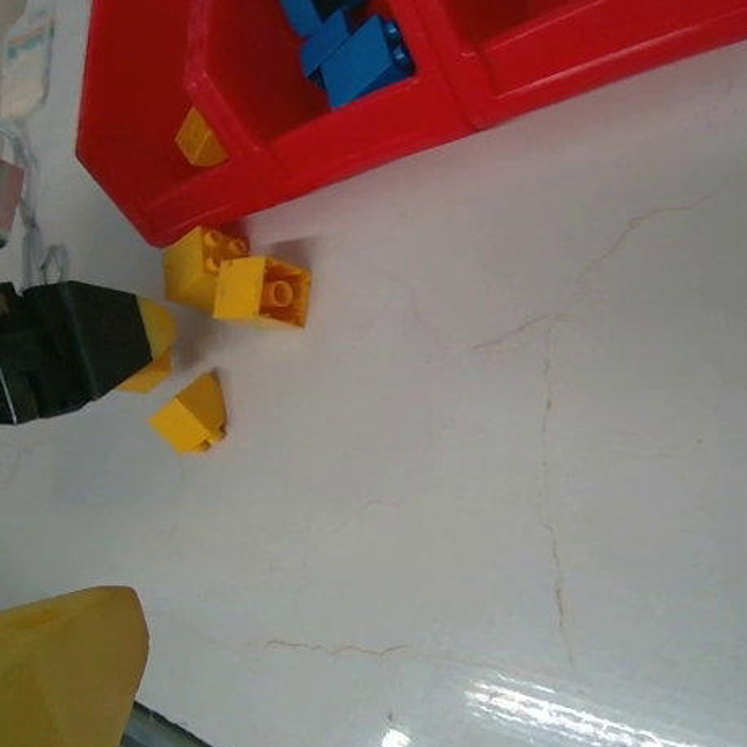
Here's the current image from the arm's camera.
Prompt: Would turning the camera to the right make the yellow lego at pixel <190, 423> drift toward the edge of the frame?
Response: yes

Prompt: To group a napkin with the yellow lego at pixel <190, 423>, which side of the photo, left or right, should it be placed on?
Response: left

